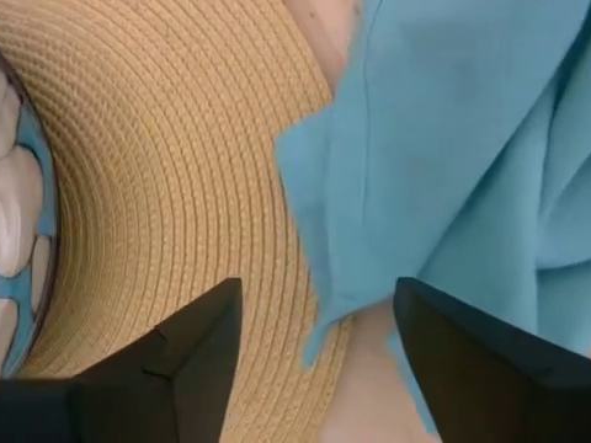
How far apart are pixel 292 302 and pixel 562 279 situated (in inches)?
4.26

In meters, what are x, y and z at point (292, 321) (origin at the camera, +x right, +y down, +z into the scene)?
(-0.001, 0.043, 0.173)

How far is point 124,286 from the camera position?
0.582 feet

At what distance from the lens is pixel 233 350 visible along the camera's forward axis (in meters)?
0.093

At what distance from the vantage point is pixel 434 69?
0.163m

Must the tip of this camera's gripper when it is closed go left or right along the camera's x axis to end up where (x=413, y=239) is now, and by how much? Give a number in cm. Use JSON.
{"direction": "right", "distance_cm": 4.2}

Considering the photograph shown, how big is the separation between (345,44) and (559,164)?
10.0cm

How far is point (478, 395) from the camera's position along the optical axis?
0.232 feet

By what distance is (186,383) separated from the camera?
0.201 ft

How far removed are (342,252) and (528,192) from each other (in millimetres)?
75

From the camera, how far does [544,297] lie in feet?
0.531

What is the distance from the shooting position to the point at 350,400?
171 mm

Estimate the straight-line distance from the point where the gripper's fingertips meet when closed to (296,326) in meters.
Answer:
0.069

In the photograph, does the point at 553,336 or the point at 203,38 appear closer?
the point at 553,336

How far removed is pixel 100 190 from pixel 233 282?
11.2cm

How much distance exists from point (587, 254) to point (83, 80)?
0.747ft

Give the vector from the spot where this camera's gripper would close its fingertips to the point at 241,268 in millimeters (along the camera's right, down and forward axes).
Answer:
(-30, 2, 66)

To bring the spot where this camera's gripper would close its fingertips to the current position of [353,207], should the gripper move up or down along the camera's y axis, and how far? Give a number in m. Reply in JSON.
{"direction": "up", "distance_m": 0.025}

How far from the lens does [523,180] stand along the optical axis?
15.6cm

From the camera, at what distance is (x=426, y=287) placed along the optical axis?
98 mm

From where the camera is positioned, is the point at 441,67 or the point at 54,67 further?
the point at 54,67

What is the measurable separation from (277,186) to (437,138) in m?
0.069

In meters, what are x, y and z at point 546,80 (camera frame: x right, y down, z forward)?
(0.096, -0.054, 0.155)

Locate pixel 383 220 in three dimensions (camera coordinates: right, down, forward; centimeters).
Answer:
(3.7, 0.0, 16.8)
